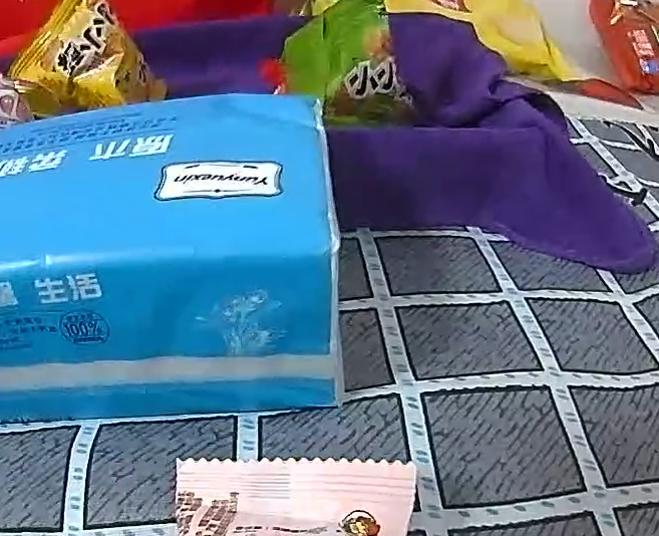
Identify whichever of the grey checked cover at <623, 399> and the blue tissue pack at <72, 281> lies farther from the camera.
The grey checked cover.
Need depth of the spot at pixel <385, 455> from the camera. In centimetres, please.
14.3 centimetres.
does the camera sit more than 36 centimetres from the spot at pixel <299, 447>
No.
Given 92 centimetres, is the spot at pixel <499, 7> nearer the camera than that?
Yes.
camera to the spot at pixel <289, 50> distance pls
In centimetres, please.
26.9 centimetres.
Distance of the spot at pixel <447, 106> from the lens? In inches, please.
11.2 inches.
